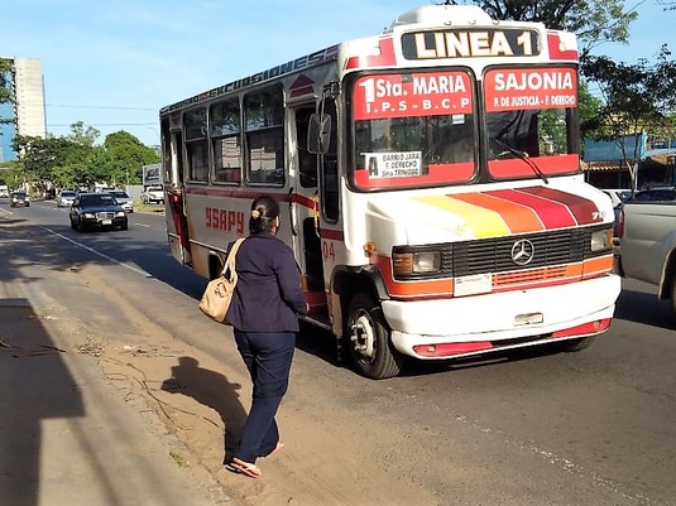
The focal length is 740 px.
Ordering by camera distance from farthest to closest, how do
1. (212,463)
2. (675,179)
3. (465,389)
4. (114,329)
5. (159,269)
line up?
(675,179), (159,269), (114,329), (465,389), (212,463)

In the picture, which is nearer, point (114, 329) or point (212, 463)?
point (212, 463)

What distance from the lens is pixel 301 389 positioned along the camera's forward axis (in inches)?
258

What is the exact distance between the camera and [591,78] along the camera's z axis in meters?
20.9

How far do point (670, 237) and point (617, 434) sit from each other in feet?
13.0

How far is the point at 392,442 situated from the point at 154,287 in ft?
31.0

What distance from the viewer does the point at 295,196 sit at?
25.0ft

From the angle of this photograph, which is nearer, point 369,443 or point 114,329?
point 369,443

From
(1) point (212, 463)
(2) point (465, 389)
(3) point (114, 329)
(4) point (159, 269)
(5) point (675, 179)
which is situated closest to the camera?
(1) point (212, 463)

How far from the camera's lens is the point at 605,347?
7.43 metres

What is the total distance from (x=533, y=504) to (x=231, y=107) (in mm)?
6534

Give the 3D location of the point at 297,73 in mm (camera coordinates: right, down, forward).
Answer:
(-400, -1774, 7338)

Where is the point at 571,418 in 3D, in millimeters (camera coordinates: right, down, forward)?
(1682, 1191, 5351)

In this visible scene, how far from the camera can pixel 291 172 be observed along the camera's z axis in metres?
7.65

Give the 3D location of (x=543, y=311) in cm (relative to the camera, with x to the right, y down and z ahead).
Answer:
(169, 48, 609)

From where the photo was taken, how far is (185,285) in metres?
13.7

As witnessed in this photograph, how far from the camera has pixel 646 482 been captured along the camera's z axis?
425cm

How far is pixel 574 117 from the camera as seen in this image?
709 cm

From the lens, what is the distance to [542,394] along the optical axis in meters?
5.92

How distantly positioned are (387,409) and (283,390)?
57.4 inches

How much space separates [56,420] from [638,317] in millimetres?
6848

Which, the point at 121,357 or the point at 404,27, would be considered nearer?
the point at 404,27

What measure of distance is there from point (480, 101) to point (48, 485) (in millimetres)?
4579
